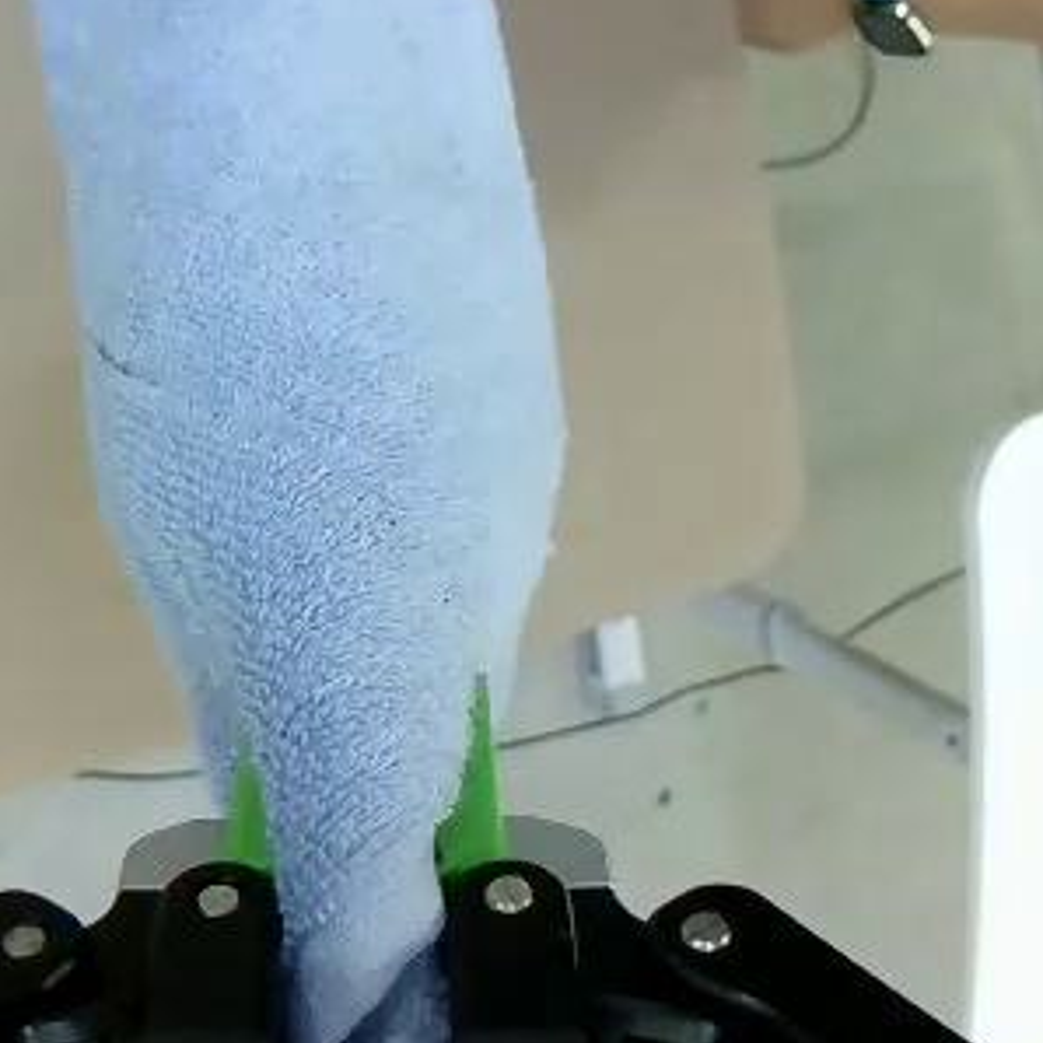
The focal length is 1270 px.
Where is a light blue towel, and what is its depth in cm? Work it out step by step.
Position in the image: (313, 281)
Edge pixels: (96, 459), (558, 400)
Size in the image = √((558 − 96)² + (459 − 400)²) = 466 px
Physical size ≈ 5.6 cm
Depth = focal length × physical size ÷ size in the image = 1270 × 5.6 ÷ 466 = 15.3 cm
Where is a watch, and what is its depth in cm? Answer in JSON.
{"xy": [887, 19], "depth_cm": 60.9}
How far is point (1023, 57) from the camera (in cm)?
168.0
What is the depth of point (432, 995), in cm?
10.5
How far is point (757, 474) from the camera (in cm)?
61.8
